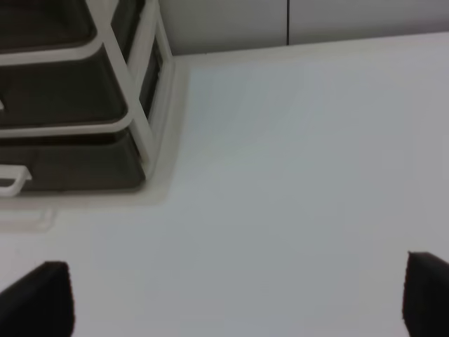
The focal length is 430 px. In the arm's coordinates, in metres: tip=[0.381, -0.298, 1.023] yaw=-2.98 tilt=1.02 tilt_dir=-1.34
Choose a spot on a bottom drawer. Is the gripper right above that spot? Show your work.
Bottom drawer: at (78, 169)
Spot straight below the gripper: below the image
Error right in the image ≈ -0.181 m
Error up in the image ≈ 0.228 m
Image right, in the arm's axes = (cos(yaw), sin(yaw)) = (cos(-2.98), sin(-2.98)) = (-0.987, -0.161)
Image up, in the arm's axes = (-sin(yaw), cos(yaw)) = (0.161, -0.987)
Move = error right * image right + error up * image up = -0.181 * (-0.987, -0.161) + 0.228 * (0.161, -0.987) = (0.215, -0.196) m
New position = tip + move = (0.381, -0.298) + (0.215, -0.196) = (0.596, -0.494) m
Distance to move = sqrt(0.215^2 + (-0.196)^2) = 0.291 m
Lined up (within 0.02 m)? 0.291 >= 0.02, so no
